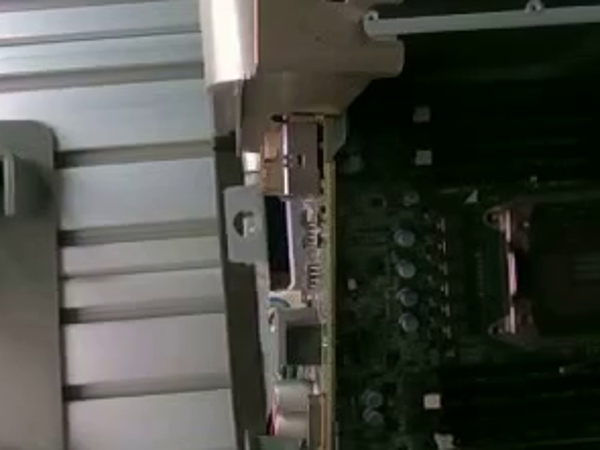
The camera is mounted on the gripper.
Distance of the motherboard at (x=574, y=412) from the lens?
0.398m
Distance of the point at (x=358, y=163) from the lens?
0.395m
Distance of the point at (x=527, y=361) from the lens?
0.399m
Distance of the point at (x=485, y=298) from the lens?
0.399m
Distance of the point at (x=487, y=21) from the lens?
0.255m
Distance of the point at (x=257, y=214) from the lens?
0.257m
